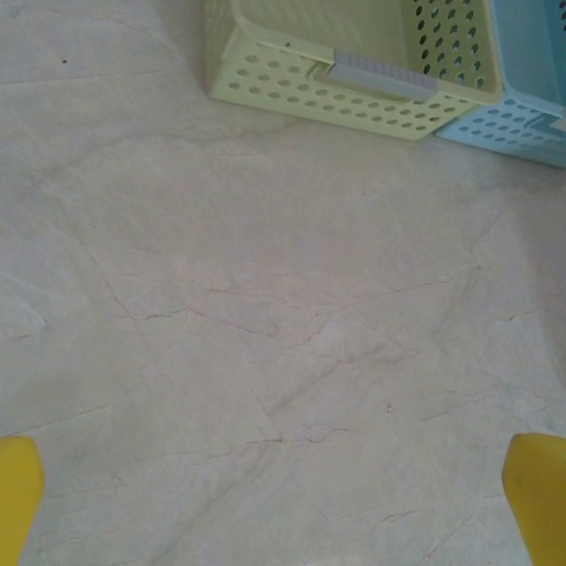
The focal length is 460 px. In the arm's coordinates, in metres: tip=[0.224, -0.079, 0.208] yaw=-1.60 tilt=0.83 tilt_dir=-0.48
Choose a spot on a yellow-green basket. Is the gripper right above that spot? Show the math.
Yellow-green basket: pixel (390, 67)
Where the gripper would land: (126, 430)
Gap right in the picture ≈ 0.133 m
Gap up in the picture ≈ 0.217 m
Picture right, in the arm's axes = (cos(yaw), sin(yaw)) = (cos(-1.60), sin(-1.60)) = (-0.029, -1.000)
Picture up, in the arm's axes = (-sin(yaw), cos(yaw)) = (1.000, -0.029)
Move = gap right × picture right + gap up × picture up = 0.133 × (-0.029, -1.000) + 0.217 × (1.000, -0.029) = (0.213, -0.139) m
Goal = tip + move = (0.224, -0.079) + (0.213, -0.139) = (0.437, -0.218) m
Length of the move = √(0.213² + (-0.139)²) = 0.254 m
Lined up (within 0.02 m)? 0.254 ≥ 0.02, so no
